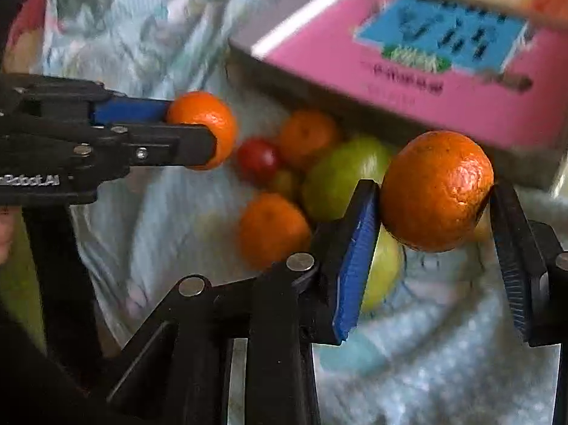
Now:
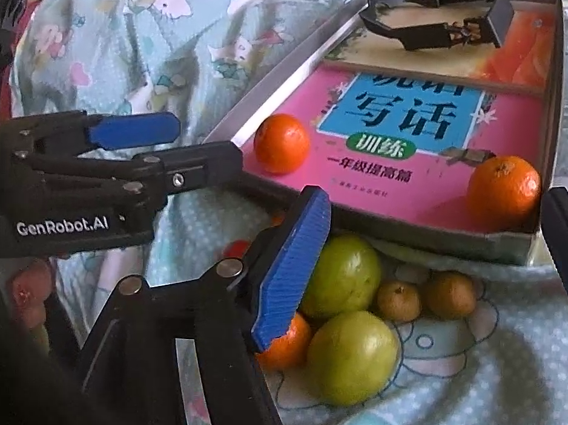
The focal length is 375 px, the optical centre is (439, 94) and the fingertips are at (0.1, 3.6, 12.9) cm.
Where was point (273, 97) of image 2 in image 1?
[312, 6]
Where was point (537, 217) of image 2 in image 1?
[566, 144]
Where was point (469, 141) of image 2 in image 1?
[507, 65]
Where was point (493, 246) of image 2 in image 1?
[516, 163]
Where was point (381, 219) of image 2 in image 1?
[405, 122]
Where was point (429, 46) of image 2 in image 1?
out of view
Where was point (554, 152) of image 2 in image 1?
out of view
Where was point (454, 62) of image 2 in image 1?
out of view
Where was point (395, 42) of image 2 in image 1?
out of view
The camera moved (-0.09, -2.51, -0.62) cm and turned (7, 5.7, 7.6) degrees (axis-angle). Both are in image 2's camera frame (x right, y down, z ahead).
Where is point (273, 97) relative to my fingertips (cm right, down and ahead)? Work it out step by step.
Match in image 1: (312, 6)
Lens distortion: too large to triangulate
Estimated depth ≈ 29.6 cm
Right of the camera ≈ -14.1 cm
Down from the camera ≈ 0.2 cm
Offset = (right, down, depth) − fingertips = (-14.1, 0.2, 29.6) − (0.1, 3.6, 12.9) = (-14.2, -3.4, 16.7) cm
Would the fingertips close on that exact spot? no
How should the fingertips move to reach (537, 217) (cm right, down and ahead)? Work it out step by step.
Match in image 1: (566, 144)
Lens distortion: too large to triangulate
Estimated depth ≈ 17.1 cm
Right of the camera ≈ 4.7 cm
Down from the camera ≈ 6.0 cm
Offset = (right, down, depth) − fingertips = (4.7, 6.0, 17.1) − (0.1, 3.6, 12.9) = (4.6, 2.4, 4.2) cm
Would the fingertips close on that exact spot? no
